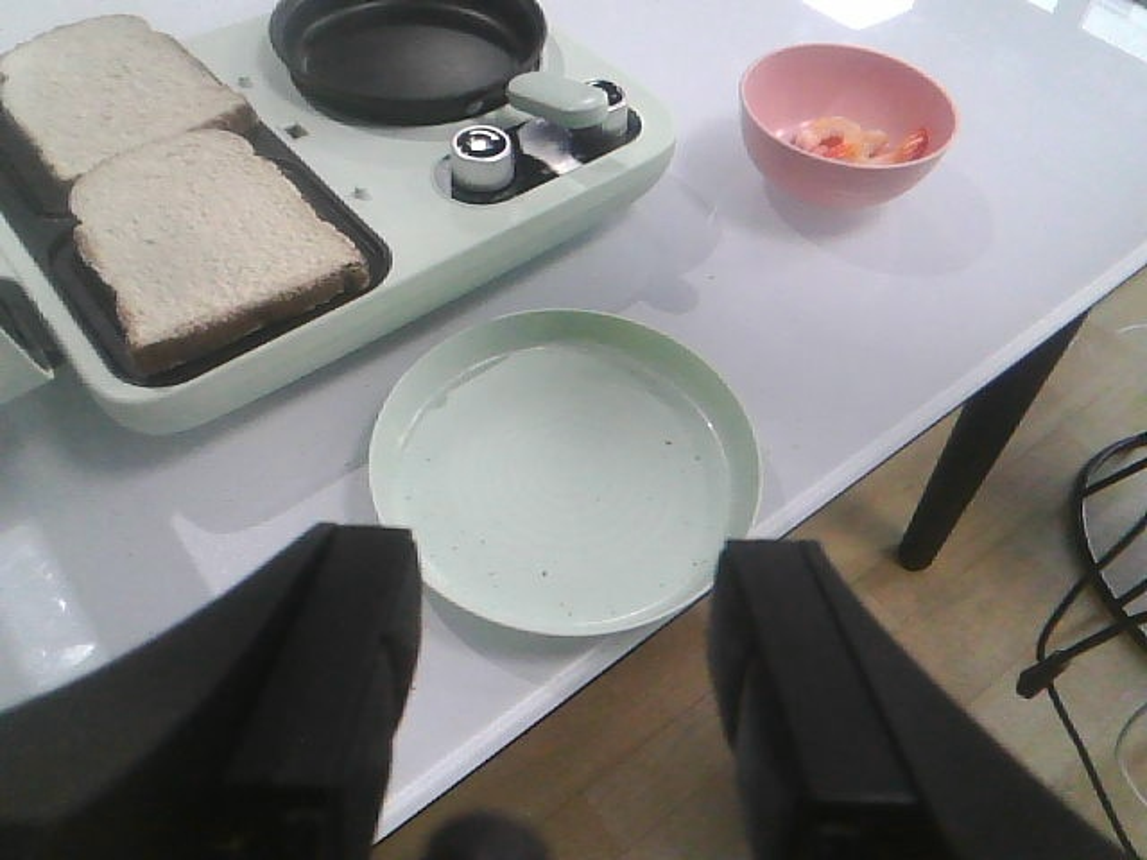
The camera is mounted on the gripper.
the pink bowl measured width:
5.3 inches
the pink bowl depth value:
23.6 inches
